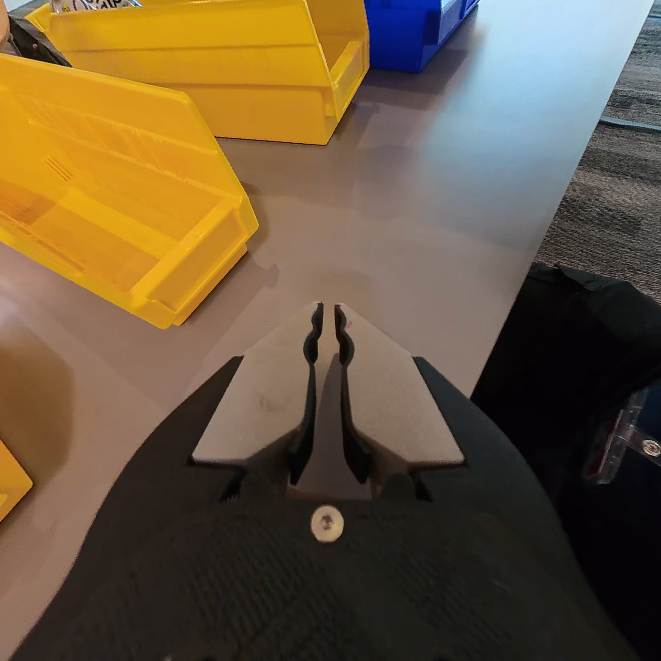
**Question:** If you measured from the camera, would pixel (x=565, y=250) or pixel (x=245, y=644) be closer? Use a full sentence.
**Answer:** When pixel (x=565, y=250) and pixel (x=245, y=644) are compared by distance to the camera, the closer is pixel (x=245, y=644).

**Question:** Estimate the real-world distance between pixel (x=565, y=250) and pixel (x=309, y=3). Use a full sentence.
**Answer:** Taking depth into account, pixel (x=565, y=250) and pixel (x=309, y=3) are 121.4 centimeters apart.

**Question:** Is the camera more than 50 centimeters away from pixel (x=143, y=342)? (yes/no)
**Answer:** no

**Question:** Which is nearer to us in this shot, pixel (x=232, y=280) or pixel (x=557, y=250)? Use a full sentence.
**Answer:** The nearer to the camera, of pixel (x=232, y=280) and pixel (x=557, y=250), is pixel (x=232, y=280).

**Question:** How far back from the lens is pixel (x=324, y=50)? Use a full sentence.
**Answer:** From the lens, pixel (x=324, y=50) is about 26.2 centimeters away.

